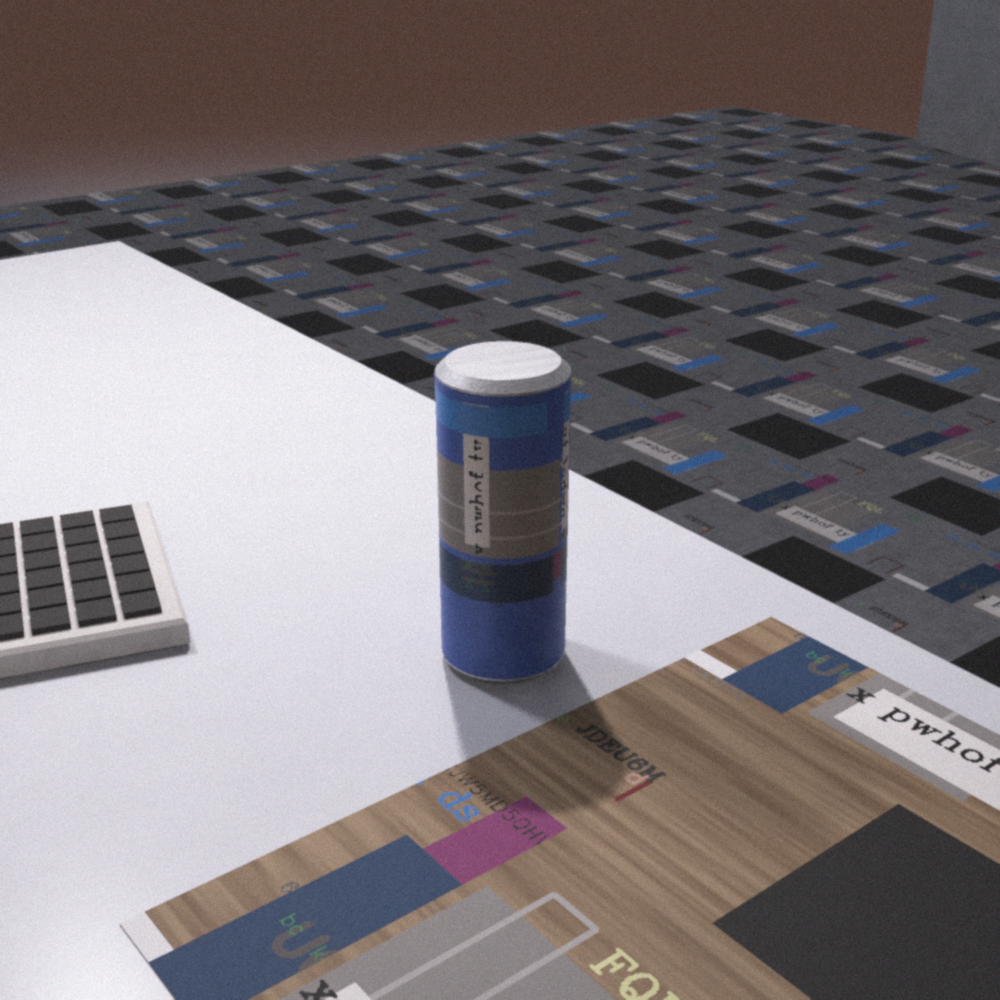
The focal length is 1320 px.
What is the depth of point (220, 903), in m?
0.432
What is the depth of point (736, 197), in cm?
449.0
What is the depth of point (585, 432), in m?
2.600
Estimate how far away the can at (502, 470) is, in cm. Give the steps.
Real size ≈ 13.9 cm
Endpoints: (502, 342), (502, 683)
Size in the image = 683 − 342 = 341 px
Distance = focal length × real size ÷ size in the image = 1320 × 13.9 ÷ 341 = 53.8 cm
